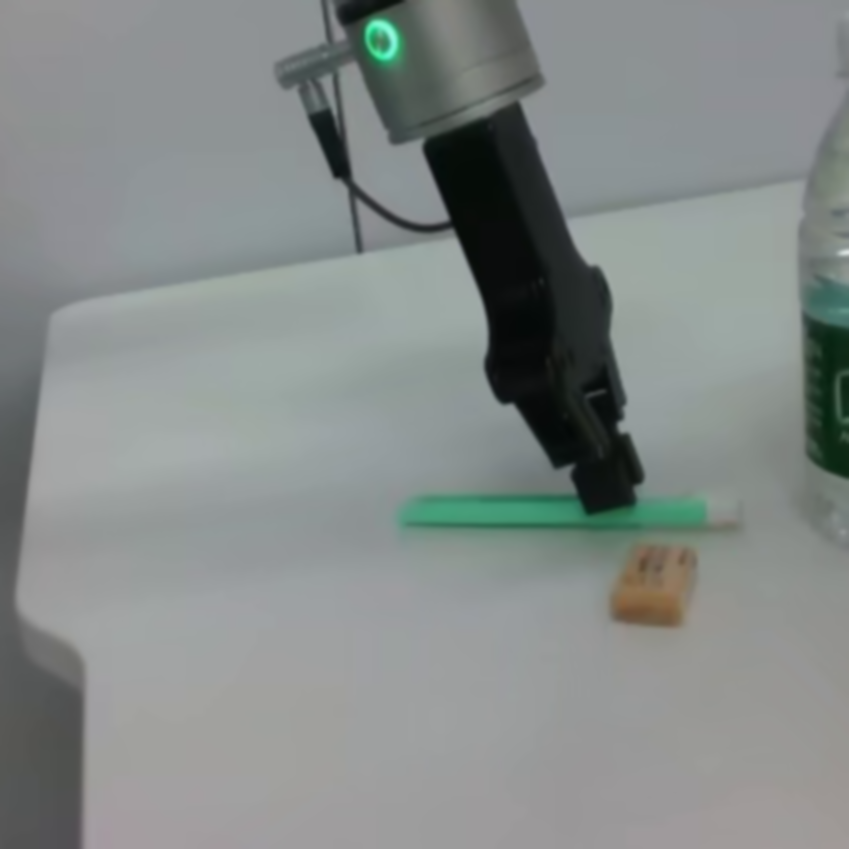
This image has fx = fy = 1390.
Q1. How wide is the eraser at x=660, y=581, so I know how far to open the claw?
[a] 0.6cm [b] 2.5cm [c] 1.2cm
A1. b

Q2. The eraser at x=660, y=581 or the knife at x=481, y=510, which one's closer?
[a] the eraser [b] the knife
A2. a

